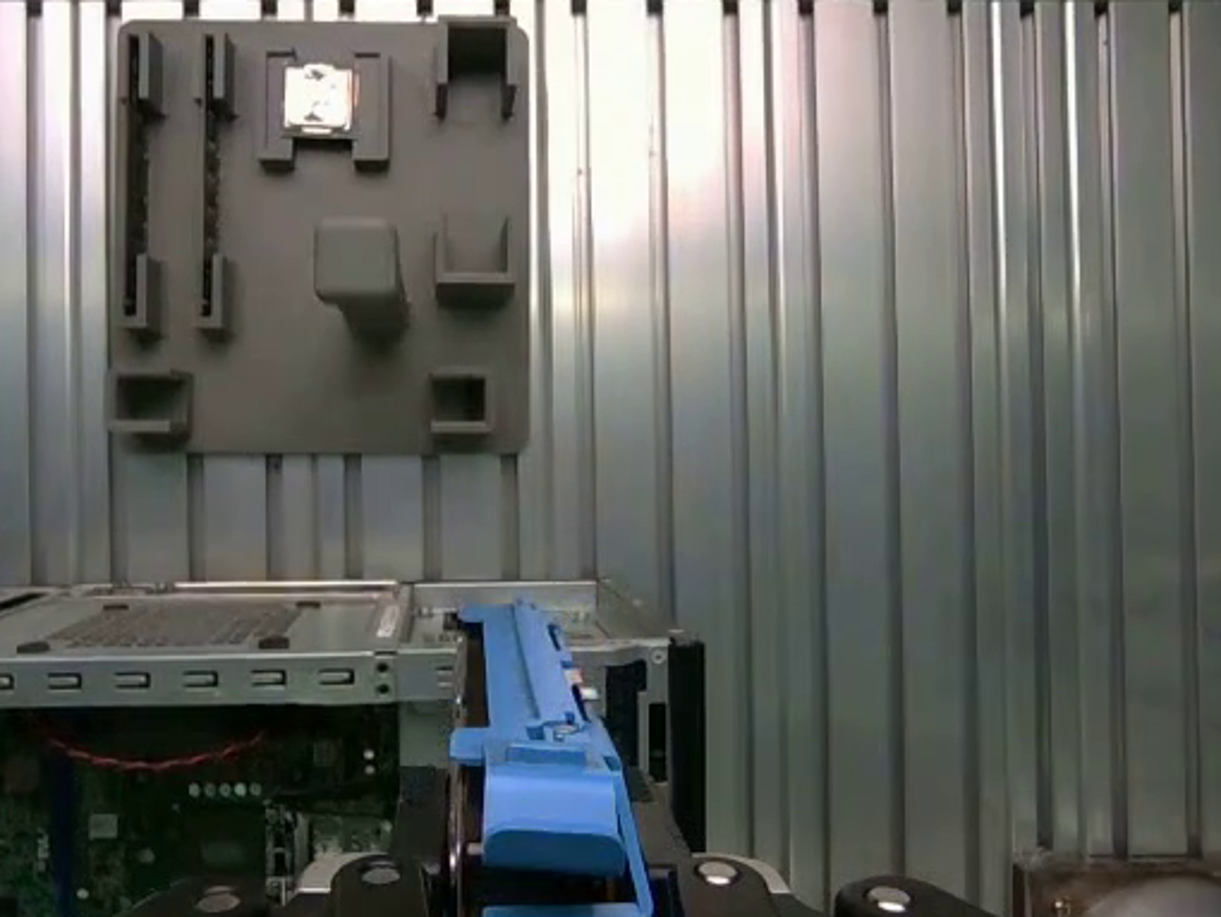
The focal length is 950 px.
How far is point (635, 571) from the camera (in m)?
0.49
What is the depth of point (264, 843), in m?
0.46
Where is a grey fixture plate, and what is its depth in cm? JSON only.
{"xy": [319, 243], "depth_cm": 33.7}
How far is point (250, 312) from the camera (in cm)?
47.4
